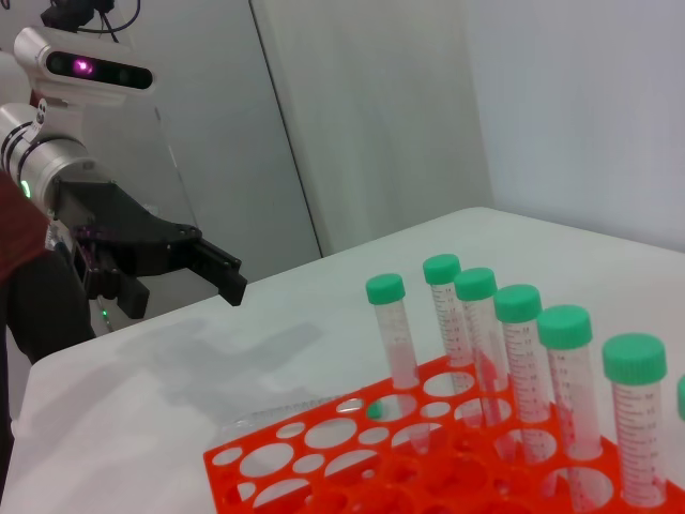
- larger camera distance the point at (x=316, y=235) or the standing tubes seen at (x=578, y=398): point at (x=316, y=235)
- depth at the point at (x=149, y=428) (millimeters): 573
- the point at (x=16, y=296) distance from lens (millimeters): 1290
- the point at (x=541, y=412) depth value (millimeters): 323
